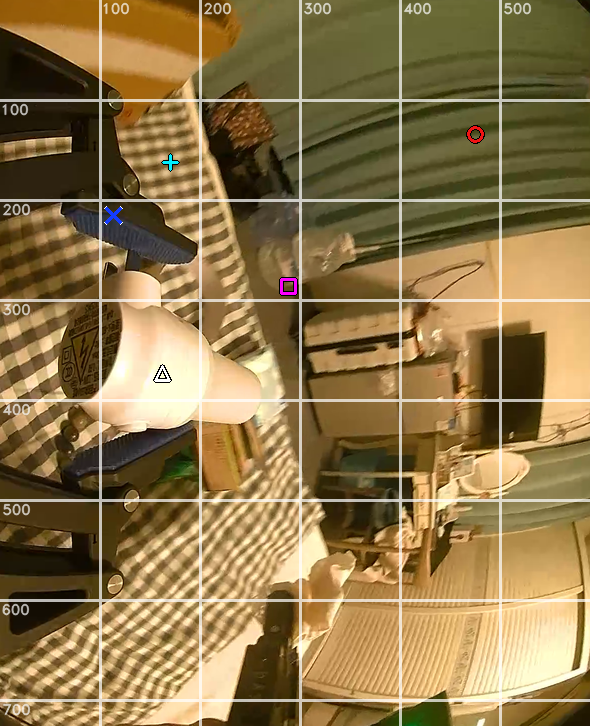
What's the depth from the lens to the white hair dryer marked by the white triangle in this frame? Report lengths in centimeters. 7.5
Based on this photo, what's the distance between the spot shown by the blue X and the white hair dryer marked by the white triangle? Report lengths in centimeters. 4.3
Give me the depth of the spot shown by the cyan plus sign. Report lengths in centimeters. 23.1
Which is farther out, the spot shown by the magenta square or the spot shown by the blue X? spot shown by the magenta square
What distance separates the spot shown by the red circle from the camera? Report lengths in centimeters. 112.8
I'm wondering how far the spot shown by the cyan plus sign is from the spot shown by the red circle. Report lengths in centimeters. 179.1
